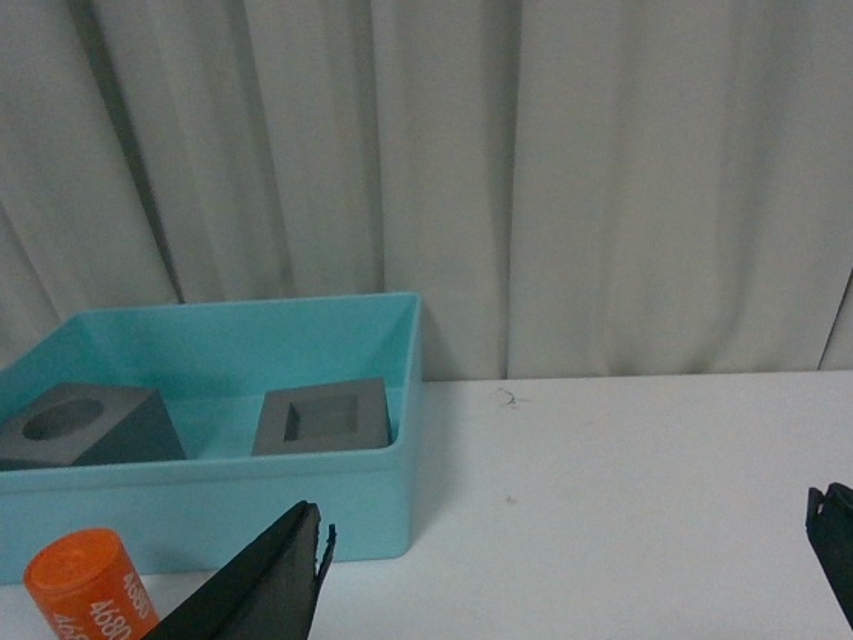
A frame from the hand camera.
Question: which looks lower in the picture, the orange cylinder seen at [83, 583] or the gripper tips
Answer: The orange cylinder seen at [83, 583].

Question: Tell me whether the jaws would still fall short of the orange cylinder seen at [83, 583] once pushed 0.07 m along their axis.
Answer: Yes.

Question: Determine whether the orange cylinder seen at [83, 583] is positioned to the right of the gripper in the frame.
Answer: No.

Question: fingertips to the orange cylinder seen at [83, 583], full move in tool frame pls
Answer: 0.221 m to the left, 0.184 m down and 0.140 m forward.

